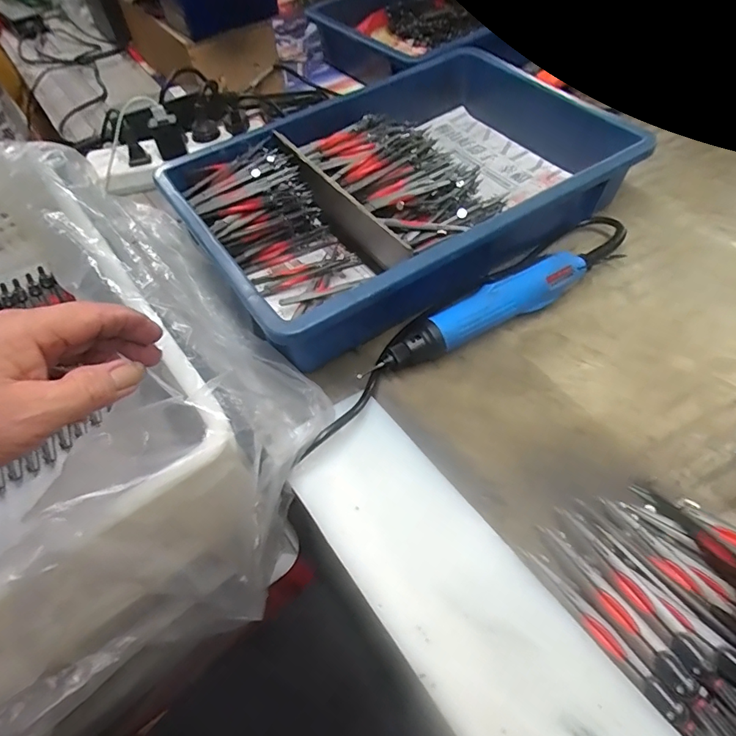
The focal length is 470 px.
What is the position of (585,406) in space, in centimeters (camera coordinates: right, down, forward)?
(17.7, 3.1, 38.7)

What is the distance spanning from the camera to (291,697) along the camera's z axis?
1.193 feet

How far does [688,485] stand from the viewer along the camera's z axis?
1.109 ft

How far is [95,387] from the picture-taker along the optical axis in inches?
9.08

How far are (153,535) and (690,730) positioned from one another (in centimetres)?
31.8

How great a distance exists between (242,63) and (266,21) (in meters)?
0.07

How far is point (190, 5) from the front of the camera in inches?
23.49

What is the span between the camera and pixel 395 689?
1.282 ft

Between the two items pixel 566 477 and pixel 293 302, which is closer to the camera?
pixel 566 477

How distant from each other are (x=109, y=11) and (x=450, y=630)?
3.594 ft

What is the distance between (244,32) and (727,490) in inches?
30.07

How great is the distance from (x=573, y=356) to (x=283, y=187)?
12.54 inches

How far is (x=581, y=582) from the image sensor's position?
29.6cm

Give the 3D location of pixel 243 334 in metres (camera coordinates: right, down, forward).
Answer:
(-0.113, -0.030, 0.431)

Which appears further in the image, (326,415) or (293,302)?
(293,302)

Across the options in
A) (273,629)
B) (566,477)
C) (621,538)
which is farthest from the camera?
(273,629)

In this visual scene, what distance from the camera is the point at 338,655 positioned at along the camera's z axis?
386 millimetres

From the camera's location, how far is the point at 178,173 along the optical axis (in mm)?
492

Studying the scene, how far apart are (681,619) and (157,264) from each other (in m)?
0.49

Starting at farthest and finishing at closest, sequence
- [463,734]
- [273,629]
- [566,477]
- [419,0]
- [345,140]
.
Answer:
[419,0] > [345,140] > [273,629] > [566,477] > [463,734]

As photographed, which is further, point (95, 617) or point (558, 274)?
point (558, 274)

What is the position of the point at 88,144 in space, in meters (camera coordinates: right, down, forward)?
(-0.372, -0.297, 0.631)

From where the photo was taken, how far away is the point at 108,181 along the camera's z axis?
1.845ft
